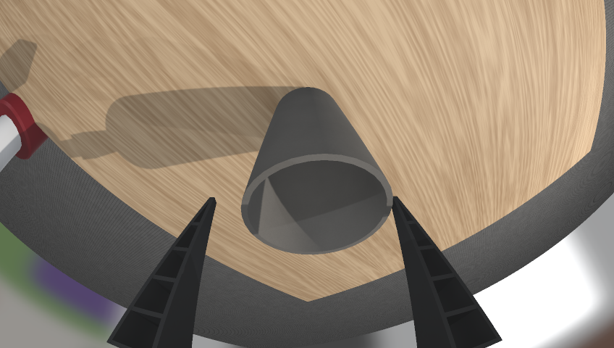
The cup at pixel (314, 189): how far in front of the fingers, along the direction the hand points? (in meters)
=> About 0.036 meters
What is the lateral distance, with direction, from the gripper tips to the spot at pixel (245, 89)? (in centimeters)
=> 4.2 centimeters to the left
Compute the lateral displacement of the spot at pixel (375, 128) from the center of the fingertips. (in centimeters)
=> 6.0 centimeters to the right
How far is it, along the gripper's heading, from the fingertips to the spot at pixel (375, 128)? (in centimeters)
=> About 9.1 centimeters
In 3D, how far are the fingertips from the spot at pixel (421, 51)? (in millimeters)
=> About 139 millimeters
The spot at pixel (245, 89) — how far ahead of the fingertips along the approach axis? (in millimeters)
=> About 86 millimeters
